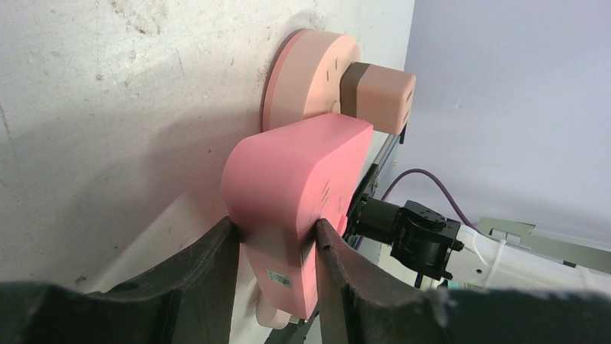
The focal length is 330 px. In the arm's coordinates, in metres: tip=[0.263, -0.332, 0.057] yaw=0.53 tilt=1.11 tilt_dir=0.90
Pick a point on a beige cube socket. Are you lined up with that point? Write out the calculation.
Beige cube socket: pixel (377, 87)
Spot straight below the gripper: (193, 194)
Offset right in the picture ≈ 0.115 m
Offset up in the picture ≈ 0.034 m
Picture right, in the arm's axes = (cos(yaw), sin(yaw)) = (cos(0.53), sin(0.53)) = (0.863, 0.506)
Picture up, in the arm's axes = (-sin(yaw), cos(yaw)) = (-0.506, 0.863)
Move = offset right × picture right + offset up × picture up = 0.115 × (0.863, 0.506) + 0.034 × (-0.506, 0.863) = (0.082, 0.088) m
Target = tip + move = (0.263, -0.332) + (0.082, 0.088) = (0.345, -0.244) m
Distance to move = √(0.082² + 0.088²) = 0.120 m
Lined up (within 0.02 m)? 0.120 ≥ 0.02, so no
